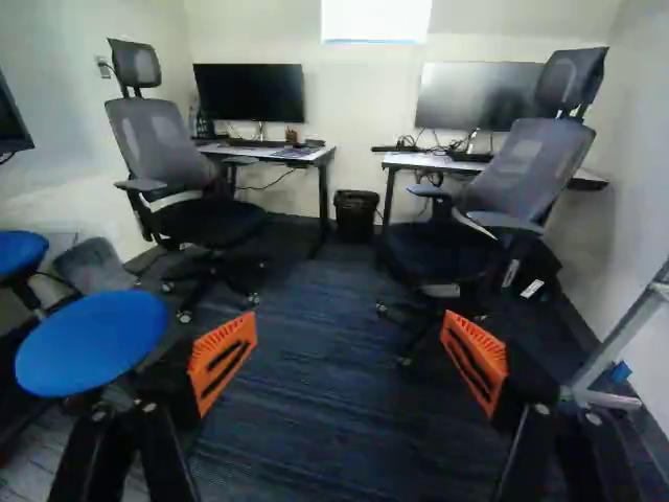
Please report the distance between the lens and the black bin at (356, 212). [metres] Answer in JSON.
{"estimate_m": 2.0}

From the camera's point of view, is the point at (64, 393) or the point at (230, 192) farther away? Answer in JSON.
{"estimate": "point at (230, 192)"}

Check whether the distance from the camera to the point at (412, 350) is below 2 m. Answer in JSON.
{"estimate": true}

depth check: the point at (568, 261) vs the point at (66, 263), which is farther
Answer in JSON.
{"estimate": "point at (568, 261)"}

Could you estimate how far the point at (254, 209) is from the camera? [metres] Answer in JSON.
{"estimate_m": 1.4}

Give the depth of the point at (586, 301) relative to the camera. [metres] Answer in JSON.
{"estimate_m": 1.4}

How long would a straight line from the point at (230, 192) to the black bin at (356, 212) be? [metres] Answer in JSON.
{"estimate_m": 0.9}

